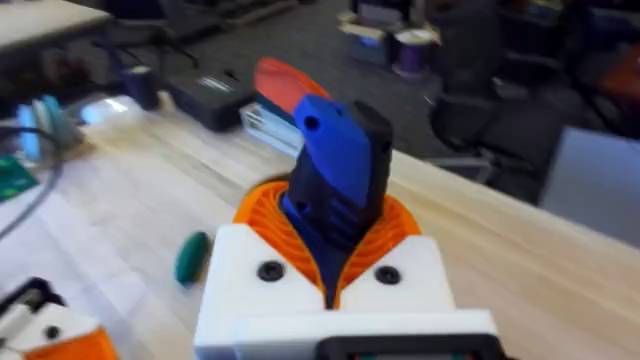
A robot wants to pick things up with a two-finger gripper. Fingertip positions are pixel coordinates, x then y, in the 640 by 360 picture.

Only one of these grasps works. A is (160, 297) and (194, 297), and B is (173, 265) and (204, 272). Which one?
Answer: B

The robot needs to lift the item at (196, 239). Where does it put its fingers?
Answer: [[171, 261], [215, 253]]

